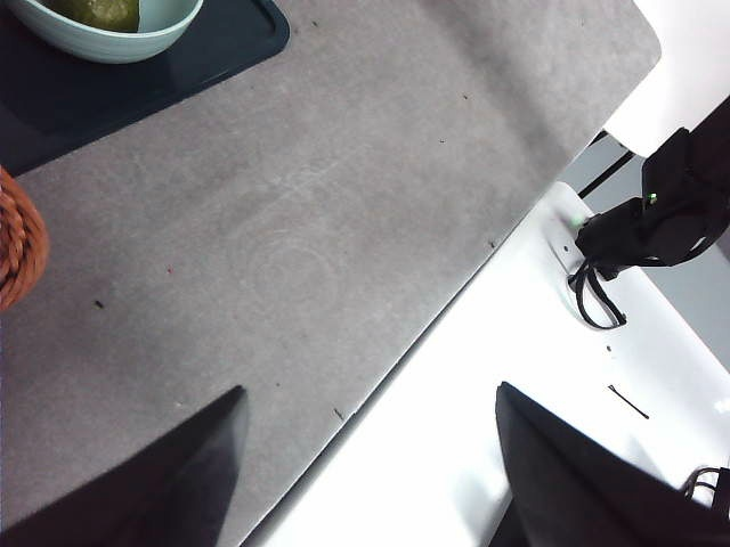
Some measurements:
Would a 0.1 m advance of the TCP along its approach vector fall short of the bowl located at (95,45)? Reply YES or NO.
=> YES
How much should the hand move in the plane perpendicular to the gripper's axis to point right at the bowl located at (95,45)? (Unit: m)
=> 0.166 m left; 0.091 m up
